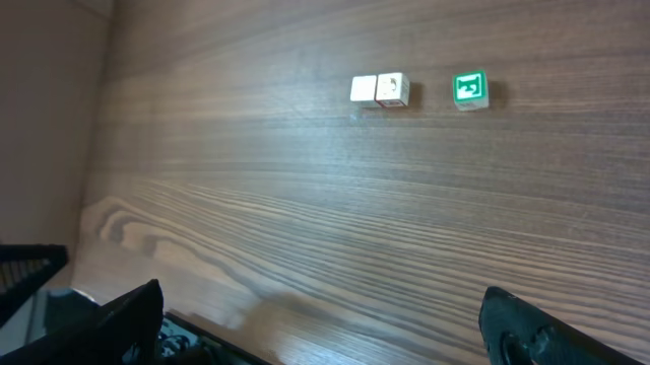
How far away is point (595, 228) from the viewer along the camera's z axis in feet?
0.94

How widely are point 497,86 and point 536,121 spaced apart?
2.08 inches

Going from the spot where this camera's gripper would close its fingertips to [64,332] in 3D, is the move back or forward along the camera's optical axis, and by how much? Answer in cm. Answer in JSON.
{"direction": "back", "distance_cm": 3.0}

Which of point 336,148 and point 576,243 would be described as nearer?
point 576,243

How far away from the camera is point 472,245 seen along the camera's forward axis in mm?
337

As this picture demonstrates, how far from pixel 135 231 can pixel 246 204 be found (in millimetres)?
320

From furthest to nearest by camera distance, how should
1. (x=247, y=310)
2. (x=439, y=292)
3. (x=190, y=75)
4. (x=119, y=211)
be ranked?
1. (x=119, y=211)
2. (x=190, y=75)
3. (x=247, y=310)
4. (x=439, y=292)

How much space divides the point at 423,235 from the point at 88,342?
0.34m

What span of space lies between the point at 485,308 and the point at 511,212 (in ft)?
0.88

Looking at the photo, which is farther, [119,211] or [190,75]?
[119,211]

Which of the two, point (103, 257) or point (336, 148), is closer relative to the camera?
point (336, 148)

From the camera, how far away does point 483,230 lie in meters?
0.33

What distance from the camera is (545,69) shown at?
0.32 metres

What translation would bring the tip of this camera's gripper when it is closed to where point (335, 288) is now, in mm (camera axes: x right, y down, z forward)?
(18, 101, 322)

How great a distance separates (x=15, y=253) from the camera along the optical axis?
223 millimetres

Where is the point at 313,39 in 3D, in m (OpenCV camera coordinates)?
(-0.012, -0.206, 0.476)

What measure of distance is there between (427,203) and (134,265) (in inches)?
23.70

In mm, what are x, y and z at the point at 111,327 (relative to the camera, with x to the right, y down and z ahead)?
(-47, 33, 72)

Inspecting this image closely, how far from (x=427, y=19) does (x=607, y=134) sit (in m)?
0.22

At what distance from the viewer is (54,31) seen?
738 mm

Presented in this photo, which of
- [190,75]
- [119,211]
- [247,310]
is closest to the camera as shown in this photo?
[247,310]

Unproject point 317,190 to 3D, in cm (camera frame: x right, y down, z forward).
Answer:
(-0.6, 1.2, 44.5)

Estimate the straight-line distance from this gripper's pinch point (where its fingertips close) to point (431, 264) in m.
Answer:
0.29

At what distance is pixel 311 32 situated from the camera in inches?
18.87

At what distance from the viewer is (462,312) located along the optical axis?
336 mm

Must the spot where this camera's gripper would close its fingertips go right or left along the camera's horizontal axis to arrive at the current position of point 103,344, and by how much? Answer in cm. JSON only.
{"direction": "left", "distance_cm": 4.7}

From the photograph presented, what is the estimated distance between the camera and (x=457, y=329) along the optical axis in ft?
1.11
